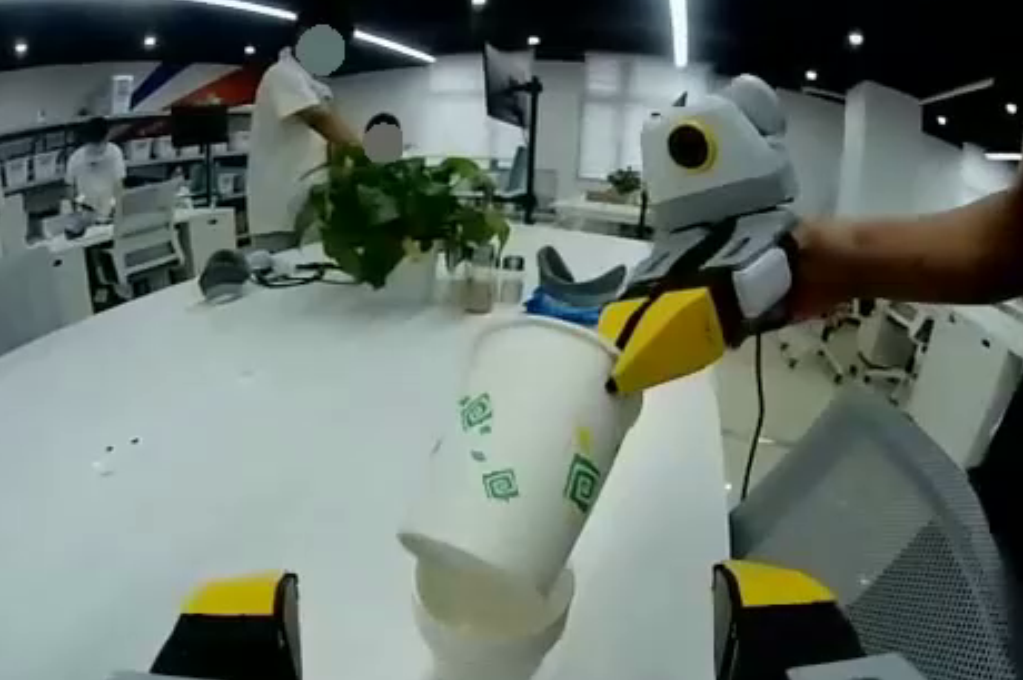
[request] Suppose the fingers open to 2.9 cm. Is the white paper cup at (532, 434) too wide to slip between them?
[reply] Yep.
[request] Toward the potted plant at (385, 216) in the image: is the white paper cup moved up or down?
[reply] Up.
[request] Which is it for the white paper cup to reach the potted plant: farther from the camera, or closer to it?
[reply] Farther.
